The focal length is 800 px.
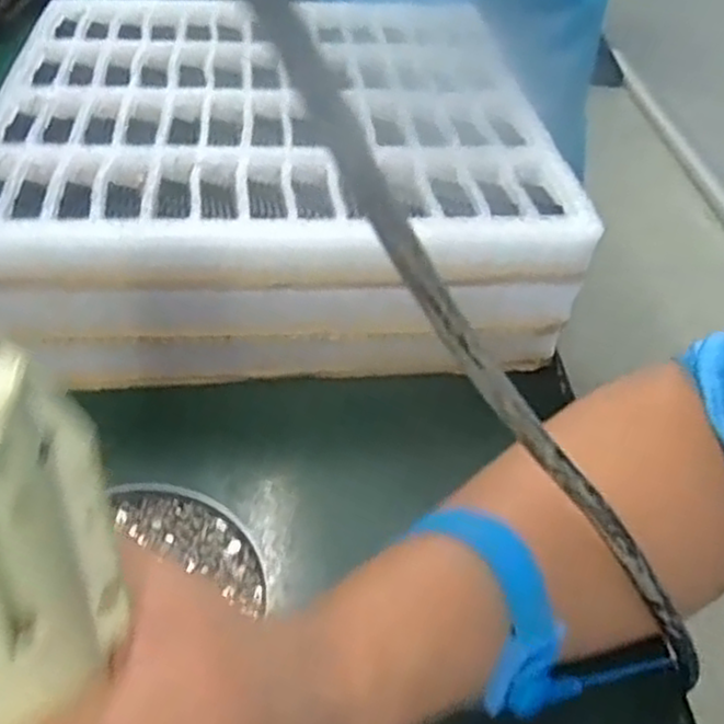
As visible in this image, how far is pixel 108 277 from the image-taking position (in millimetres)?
393

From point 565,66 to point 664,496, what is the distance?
0.704 metres

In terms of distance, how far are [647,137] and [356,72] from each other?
1675 millimetres

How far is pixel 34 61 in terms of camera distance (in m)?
0.523

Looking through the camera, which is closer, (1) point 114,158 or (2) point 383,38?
(1) point 114,158

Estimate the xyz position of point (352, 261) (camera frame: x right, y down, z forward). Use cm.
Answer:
(-0.5, -5.1, 40.6)

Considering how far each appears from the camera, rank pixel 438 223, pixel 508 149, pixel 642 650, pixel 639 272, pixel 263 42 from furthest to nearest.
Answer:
pixel 639 272 → pixel 263 42 → pixel 508 149 → pixel 438 223 → pixel 642 650

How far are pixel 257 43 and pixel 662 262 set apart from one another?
1364mm

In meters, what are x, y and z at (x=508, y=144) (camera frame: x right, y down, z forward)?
(0.087, -0.130, 0.480)

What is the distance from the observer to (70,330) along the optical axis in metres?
0.410

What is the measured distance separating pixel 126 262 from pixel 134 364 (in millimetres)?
62

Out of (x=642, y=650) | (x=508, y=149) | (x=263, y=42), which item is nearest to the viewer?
(x=642, y=650)

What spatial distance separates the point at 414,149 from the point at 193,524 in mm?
248

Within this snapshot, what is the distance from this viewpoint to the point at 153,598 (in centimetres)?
17.7

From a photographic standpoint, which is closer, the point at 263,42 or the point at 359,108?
the point at 359,108

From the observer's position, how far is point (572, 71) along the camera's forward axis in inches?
36.39

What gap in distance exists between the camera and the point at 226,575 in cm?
34.9

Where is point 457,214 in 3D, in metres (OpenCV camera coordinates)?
(0.050, -0.078, 0.424)

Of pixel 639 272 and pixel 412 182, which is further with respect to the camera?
pixel 639 272

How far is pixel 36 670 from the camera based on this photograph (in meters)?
0.141

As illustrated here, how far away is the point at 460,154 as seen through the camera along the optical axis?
47.1 cm

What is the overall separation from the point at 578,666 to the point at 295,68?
0.405 meters

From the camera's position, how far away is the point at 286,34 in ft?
1.870
